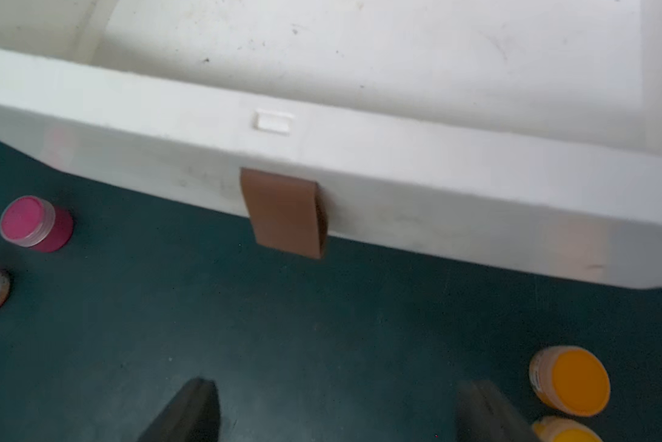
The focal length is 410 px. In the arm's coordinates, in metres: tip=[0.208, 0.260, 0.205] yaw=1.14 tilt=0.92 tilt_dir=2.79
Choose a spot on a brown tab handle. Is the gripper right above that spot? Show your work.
Brown tab handle: pixel (285, 209)
Where the gripper would land: (352, 395)
Offset right in the image ~ -0.010 m
Offset up in the image ~ 0.045 m
Image right, in the arm's axes = (cos(yaw), sin(yaw)) = (cos(1.14), sin(1.14)) = (0.418, 0.909)
Image up, in the arm's axes = (-sin(yaw), cos(yaw)) = (-0.909, 0.418)
Move = offset right * image right + offset up * image up = -0.010 * (0.418, 0.909) + 0.045 * (-0.909, 0.418) = (-0.045, 0.010) m
Goal = tip + move = (0.208, 0.260) + (-0.045, 0.010) = (0.163, 0.270) m
Distance to move = sqrt((-0.045)**2 + 0.010**2) = 0.046 m
Lined up (within 0.02 m)? 0.046 >= 0.02, so no
